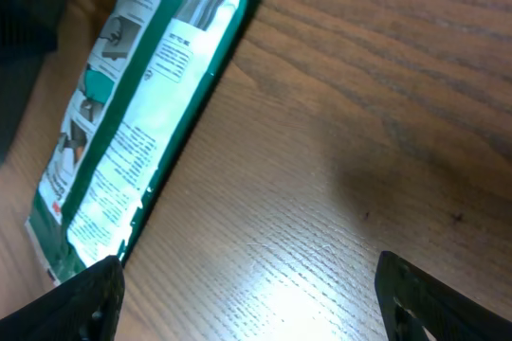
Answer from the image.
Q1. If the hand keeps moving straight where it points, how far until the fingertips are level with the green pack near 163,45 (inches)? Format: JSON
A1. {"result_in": 6.3}

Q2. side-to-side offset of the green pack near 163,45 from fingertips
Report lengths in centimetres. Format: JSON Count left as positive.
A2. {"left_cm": 5.7}

